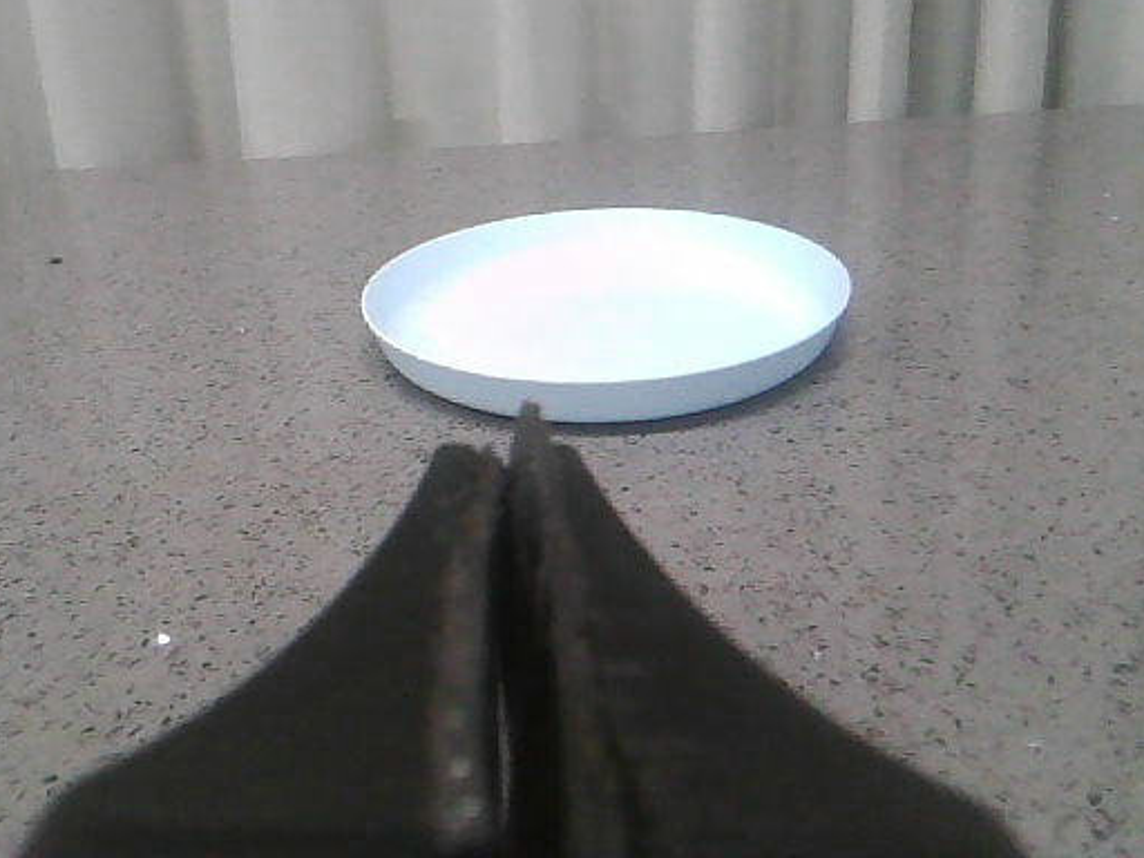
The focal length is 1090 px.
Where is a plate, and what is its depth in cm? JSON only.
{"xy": [602, 316], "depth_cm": 44.1}
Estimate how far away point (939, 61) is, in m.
0.751
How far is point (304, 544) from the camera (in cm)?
29.8
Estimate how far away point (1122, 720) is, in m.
0.220
